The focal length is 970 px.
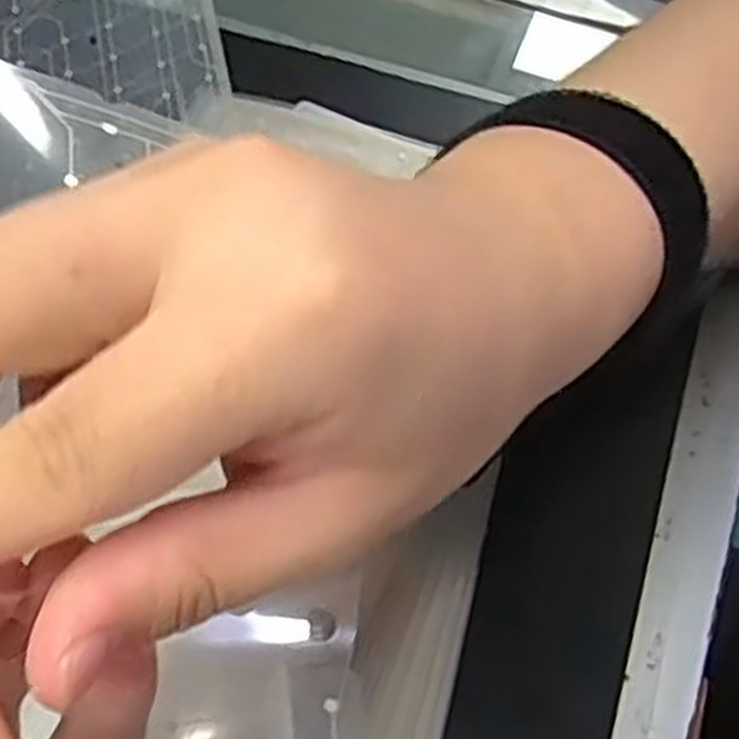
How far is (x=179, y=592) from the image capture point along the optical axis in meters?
0.149

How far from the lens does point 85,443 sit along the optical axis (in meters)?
0.136

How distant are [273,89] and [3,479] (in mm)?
285

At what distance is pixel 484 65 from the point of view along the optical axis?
414 mm

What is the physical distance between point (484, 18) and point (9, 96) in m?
0.266

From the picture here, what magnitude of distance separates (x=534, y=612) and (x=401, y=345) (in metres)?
0.178

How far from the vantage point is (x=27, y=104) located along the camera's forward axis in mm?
220

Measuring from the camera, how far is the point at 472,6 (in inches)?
17.23

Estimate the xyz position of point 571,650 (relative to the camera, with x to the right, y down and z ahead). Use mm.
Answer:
(62, 86, 295)

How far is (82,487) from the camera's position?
136 millimetres

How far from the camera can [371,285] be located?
144mm

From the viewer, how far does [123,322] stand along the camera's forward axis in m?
0.146

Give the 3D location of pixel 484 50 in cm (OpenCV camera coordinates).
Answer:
(4.8, -13.2, 41.8)

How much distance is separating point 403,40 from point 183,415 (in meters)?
0.324

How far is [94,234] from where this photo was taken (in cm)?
14.0

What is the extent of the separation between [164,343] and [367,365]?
3.0cm

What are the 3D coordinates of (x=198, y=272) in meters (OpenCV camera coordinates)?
(-0.025, -0.014, 0.141)
